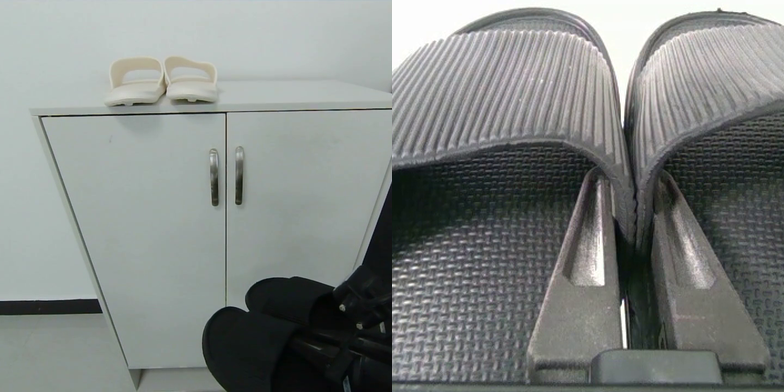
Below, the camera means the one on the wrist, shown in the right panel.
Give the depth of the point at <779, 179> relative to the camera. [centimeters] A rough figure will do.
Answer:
The camera sees the point at <779, 179> at a depth of 12 centimeters.
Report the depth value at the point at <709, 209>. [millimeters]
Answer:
The point at <709, 209> lies at roughly 111 millimeters from the camera.
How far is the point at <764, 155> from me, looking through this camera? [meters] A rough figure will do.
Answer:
The range from the camera to the point at <764, 155> is 0.12 meters.
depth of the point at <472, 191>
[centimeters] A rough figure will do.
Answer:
The distance from the camera to the point at <472, 191> is 12 centimeters.
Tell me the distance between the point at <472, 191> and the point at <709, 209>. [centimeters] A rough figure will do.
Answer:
A straight line from the point at <472, 191> to the point at <709, 209> would be 8 centimeters long.
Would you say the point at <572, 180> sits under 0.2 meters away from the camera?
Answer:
yes
